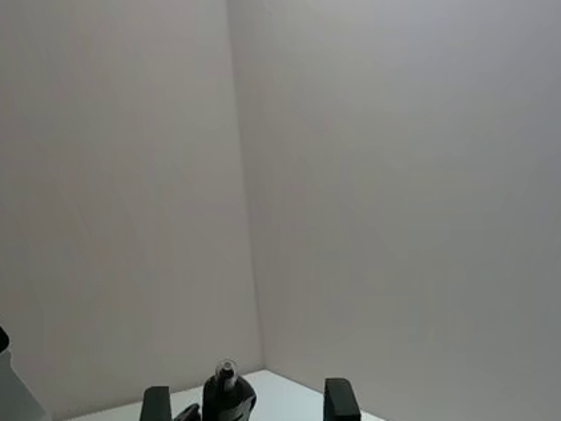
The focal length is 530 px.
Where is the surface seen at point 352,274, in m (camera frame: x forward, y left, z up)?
(0.745, -0.101, -0.091)

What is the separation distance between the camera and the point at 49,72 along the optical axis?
2.491ft

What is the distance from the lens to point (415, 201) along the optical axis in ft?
2.104

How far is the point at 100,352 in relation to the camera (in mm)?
810

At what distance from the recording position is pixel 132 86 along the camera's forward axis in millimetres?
824

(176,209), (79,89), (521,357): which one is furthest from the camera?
(176,209)

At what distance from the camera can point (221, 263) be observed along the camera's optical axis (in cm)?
91.5

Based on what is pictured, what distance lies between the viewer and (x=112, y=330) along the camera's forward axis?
819 millimetres

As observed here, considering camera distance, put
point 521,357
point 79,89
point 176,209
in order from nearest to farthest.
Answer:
point 521,357
point 79,89
point 176,209

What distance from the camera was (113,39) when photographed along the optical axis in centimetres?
80.7

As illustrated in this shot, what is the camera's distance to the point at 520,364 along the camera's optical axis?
0.555 meters

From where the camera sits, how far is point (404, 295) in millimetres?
671

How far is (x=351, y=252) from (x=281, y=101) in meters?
0.265

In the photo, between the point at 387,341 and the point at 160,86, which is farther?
the point at 160,86

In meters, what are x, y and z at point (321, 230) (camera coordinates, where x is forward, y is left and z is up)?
(0.789, -0.059, -0.031)

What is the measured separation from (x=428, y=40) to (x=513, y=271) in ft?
0.868

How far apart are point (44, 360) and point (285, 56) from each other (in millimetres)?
593

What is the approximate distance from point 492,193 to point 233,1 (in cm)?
56.5

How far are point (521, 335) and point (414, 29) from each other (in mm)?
351

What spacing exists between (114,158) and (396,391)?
539 millimetres

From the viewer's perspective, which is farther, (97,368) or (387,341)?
(97,368)

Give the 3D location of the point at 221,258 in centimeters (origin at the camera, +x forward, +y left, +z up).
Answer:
(91.4, 10.5, -8.5)

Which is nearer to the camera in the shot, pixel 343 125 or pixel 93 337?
pixel 343 125
